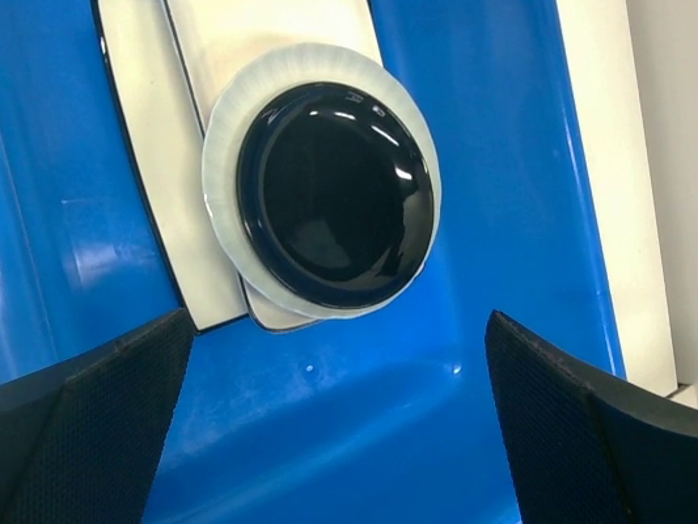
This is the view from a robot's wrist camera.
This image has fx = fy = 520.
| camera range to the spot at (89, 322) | 30.8 cm |
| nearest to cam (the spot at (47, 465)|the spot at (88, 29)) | The spot at (47, 465) |
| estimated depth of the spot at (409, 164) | 37.3 cm |
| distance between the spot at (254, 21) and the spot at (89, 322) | 21.7 cm |
